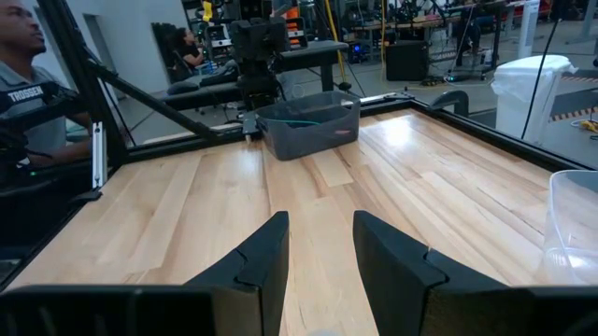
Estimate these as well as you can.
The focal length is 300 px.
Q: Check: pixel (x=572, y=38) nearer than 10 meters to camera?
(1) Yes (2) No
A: 1
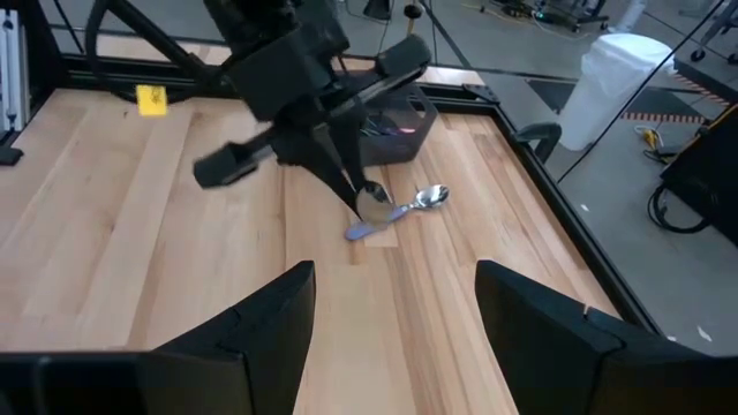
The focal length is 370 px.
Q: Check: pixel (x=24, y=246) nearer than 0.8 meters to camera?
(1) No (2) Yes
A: 2
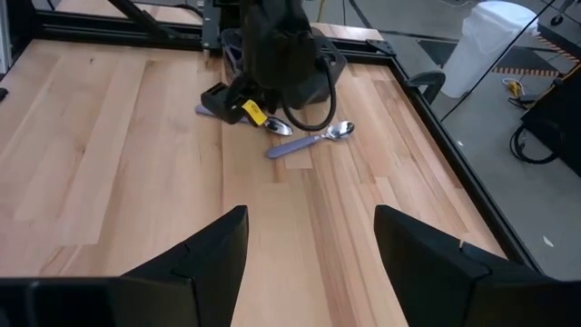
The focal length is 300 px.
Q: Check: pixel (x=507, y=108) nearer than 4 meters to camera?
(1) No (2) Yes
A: 2
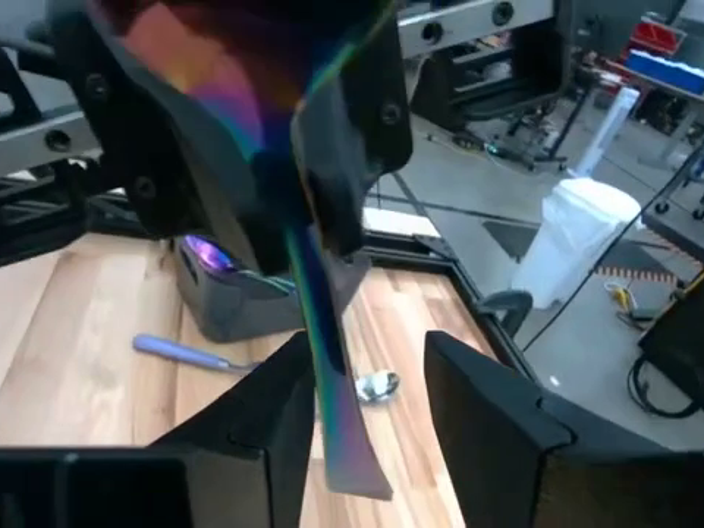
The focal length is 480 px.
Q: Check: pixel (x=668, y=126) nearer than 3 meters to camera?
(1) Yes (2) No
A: 2
